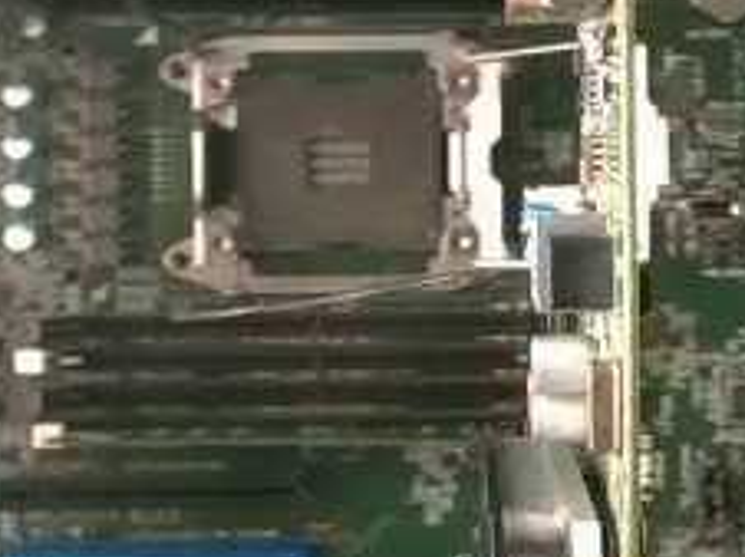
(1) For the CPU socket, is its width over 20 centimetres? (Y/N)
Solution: N
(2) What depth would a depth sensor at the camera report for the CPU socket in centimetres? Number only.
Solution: 38.2
